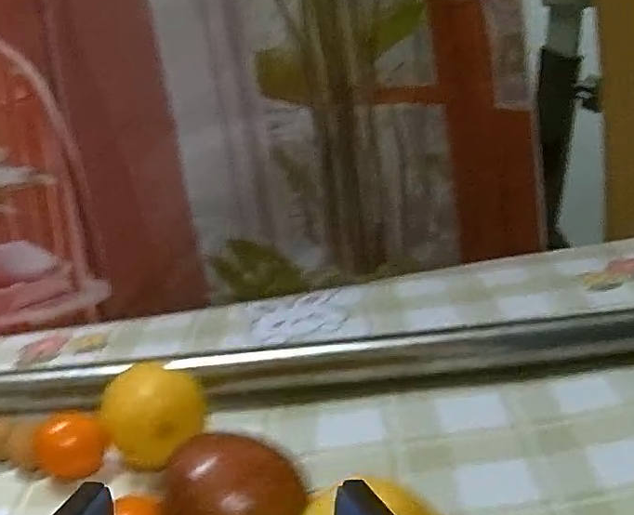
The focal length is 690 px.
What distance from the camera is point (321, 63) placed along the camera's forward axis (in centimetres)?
76.7

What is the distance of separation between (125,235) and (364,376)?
467 millimetres

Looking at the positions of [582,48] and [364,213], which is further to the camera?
[582,48]

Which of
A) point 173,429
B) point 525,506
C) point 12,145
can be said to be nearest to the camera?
point 525,506

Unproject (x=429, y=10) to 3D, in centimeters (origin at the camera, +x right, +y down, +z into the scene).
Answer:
(13.5, -28.7, 76.8)

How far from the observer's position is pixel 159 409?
0.350m

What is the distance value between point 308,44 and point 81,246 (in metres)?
0.357

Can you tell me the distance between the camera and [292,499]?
0.863ft

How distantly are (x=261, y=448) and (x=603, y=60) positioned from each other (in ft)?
1.823

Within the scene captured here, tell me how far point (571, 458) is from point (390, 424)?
0.107 metres

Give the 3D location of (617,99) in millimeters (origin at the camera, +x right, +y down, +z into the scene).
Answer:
(301, -161, 638)

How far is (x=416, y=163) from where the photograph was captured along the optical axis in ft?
2.673

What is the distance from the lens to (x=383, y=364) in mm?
425

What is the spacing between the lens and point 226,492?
258mm

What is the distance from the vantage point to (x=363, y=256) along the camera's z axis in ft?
2.766

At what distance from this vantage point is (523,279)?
56.2cm

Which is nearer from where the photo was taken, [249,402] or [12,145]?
[249,402]
